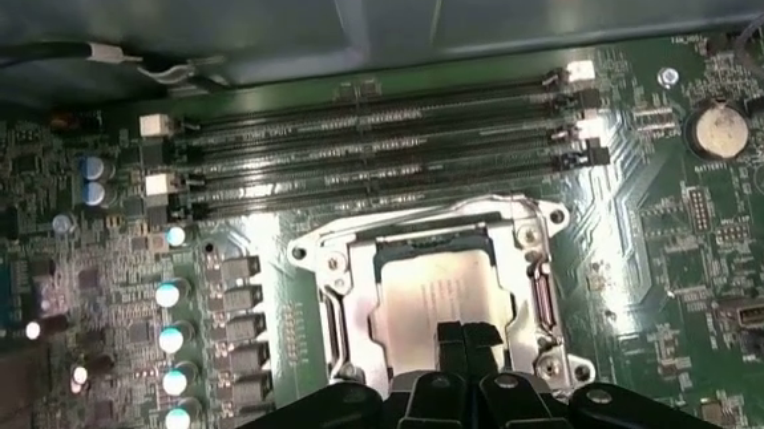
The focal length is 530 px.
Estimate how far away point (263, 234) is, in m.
0.19
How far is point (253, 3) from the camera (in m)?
0.14
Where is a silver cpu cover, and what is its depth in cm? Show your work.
Location: (405, 272)
Edges: (324, 326), (553, 291)
Apparent size = √((553 − 324)² + (326 − 291)²) = 232 px
Actual size ≈ 8.1 cm
Depth = focal length × actual size ÷ apparent size = 530 × 8.1 ÷ 232 = 18.5 cm
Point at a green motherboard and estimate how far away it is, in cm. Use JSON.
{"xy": [654, 137], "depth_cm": 20.0}
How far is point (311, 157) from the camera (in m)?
0.19
